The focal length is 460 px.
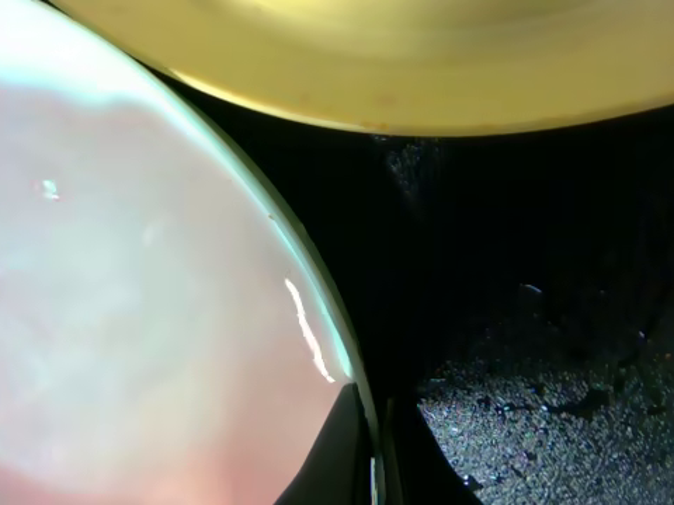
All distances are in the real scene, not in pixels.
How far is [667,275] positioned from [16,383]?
16.1 cm

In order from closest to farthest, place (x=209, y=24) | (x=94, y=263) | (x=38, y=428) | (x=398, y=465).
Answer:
(x=398, y=465), (x=209, y=24), (x=94, y=263), (x=38, y=428)

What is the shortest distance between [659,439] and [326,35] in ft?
0.325

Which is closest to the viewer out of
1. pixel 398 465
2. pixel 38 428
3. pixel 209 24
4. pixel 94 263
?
pixel 398 465

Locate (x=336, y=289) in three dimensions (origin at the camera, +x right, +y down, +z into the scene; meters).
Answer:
(0.000, 0.008, 0.096)

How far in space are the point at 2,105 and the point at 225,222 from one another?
55 millimetres

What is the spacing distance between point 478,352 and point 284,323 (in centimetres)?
4.1

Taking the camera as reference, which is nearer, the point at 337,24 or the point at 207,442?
the point at 337,24

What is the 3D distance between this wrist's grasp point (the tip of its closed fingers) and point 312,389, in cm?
1.3

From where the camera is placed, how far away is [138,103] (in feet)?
0.295

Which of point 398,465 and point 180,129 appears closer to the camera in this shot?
point 398,465

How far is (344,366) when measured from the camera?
9.5 cm

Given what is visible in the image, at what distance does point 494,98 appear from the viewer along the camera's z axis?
71 mm

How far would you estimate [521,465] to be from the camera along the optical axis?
0.098 m

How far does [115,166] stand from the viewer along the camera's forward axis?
9.7 cm

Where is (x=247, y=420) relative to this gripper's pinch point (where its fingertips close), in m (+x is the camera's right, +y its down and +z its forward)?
(-0.026, 0.005, 0.013)

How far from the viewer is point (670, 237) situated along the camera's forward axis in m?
0.074

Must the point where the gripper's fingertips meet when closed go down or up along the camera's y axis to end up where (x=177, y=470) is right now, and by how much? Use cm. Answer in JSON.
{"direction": "down", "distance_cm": 2.3}

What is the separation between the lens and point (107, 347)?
0.379ft

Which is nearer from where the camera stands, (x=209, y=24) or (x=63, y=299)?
(x=209, y=24)

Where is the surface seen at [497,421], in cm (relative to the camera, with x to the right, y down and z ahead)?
(3.5, 3.7, 9.6)

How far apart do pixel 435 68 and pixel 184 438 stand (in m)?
0.104

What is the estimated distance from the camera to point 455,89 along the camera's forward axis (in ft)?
0.238

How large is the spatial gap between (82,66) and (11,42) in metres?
0.015

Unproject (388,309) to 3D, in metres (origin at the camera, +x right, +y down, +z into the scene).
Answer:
(0.011, 0.012, 0.096)

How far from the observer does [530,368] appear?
0.296 ft

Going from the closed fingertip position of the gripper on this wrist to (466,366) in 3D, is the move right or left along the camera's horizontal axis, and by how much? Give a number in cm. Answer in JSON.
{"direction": "right", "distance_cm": 2.2}
